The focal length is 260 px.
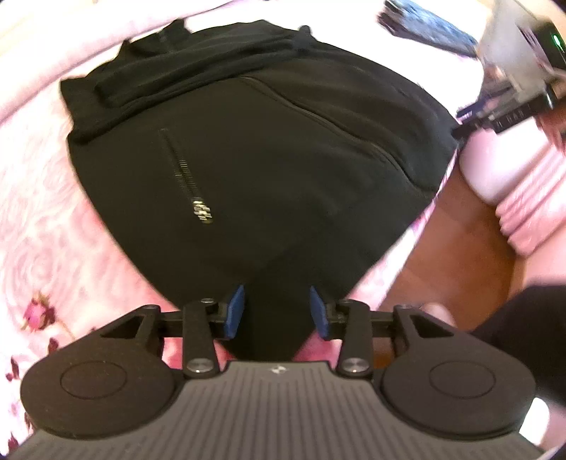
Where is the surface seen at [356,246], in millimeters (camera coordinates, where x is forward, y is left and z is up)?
(212, -60, -13)

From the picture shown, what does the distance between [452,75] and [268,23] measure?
0.462 meters

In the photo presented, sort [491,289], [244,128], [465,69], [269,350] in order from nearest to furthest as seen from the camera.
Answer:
[269,350] < [244,128] < [465,69] < [491,289]

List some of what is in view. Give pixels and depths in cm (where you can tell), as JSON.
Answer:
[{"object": "pocket zipper", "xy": [187, 184], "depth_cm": 23.0}, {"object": "pink floral bedspread", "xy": [42, 219]}, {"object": "black zip jacket", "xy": [276, 149], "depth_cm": 25.8}]

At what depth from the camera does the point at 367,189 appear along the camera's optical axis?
23.9 cm

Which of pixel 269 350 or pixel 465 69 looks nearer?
pixel 269 350

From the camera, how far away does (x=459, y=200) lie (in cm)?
96.3

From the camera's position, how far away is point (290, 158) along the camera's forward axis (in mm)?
252

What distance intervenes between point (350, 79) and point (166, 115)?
269mm

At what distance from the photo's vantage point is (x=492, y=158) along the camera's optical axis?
85.1 cm

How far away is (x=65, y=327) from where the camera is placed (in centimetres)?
15.4

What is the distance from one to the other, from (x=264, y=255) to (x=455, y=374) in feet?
0.531

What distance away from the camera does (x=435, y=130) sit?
0.306 meters

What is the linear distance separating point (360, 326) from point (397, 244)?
0.166 meters

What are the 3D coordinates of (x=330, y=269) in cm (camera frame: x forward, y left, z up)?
(20.0, -3.7, -2.9)

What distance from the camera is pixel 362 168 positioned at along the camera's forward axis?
0.819ft

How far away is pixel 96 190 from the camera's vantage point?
222 millimetres

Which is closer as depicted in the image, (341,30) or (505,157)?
(341,30)
